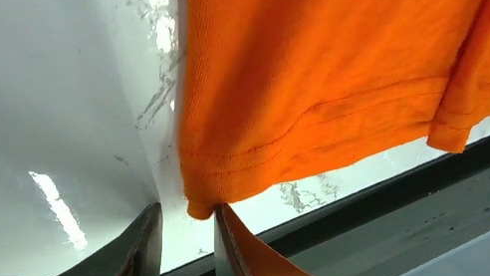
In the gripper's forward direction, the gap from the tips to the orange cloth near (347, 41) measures 1.1 inches.
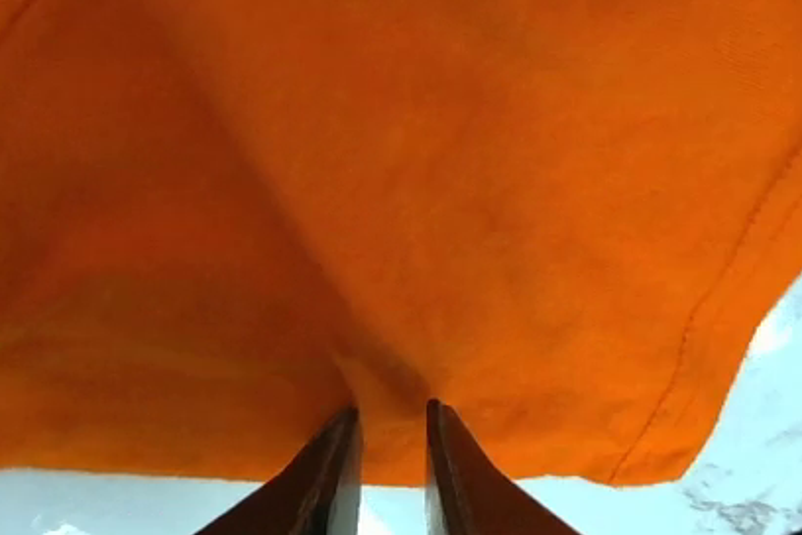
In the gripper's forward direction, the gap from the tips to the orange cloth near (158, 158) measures 0.4 inches.
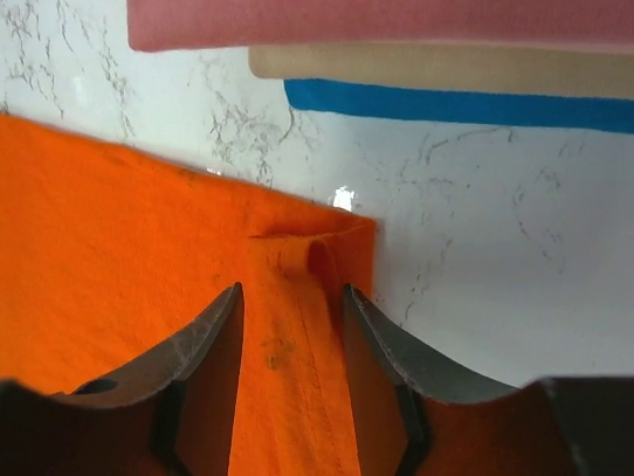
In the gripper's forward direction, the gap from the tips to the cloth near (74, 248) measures 2.9 inches.
